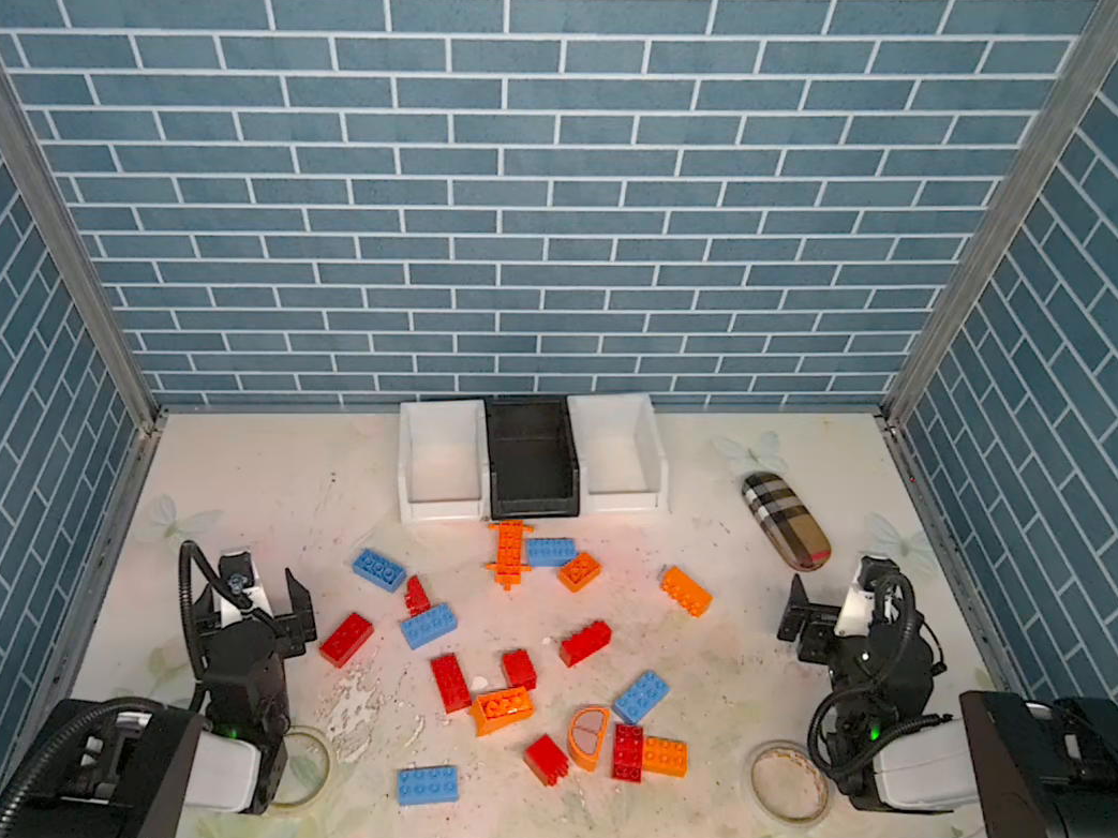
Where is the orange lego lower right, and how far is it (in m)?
(668, 756), 0.870 m
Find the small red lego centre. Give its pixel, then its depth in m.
(517, 667), 0.934 m
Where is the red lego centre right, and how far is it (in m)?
(589, 642), 0.963 m
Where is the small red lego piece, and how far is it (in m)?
(418, 601), 0.981 m
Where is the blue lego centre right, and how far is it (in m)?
(650, 688), 0.928 m
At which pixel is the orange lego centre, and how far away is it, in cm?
(492, 712), 89.5 cm
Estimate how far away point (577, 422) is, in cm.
112.6
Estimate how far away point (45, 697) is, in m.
0.99
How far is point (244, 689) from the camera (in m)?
0.68
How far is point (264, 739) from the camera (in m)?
0.73
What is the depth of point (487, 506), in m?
1.06
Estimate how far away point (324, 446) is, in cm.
120.0
